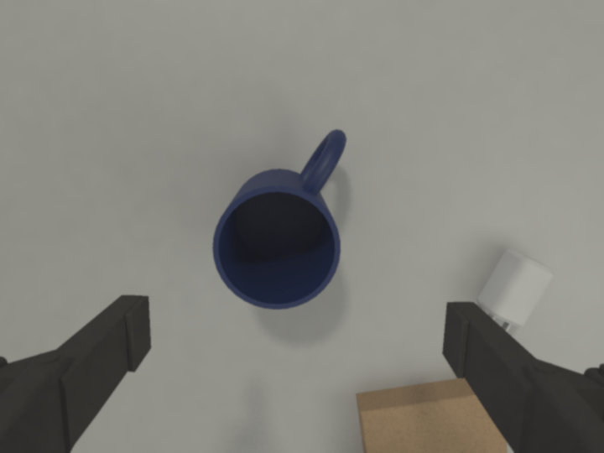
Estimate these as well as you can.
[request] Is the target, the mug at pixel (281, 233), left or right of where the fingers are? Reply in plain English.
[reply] In this image, the mug at pixel (281, 233) sits on the gripper's left.
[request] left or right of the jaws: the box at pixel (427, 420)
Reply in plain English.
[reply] With respect to the fingers, the box at pixel (427, 420) is located on the right.
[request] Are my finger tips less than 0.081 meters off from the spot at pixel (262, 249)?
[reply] No.
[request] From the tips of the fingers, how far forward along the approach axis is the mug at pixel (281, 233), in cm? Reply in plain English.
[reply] For the fingertips to be even with the mug at pixel (281, 233), the arm must advance 17.0 centimeters.
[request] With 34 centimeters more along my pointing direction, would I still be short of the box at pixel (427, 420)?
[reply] No.
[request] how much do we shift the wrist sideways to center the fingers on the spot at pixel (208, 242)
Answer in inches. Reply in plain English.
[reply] Laterally, the spot at pixel (208, 242) lies away from the gripper tips by 2.5 inches left.
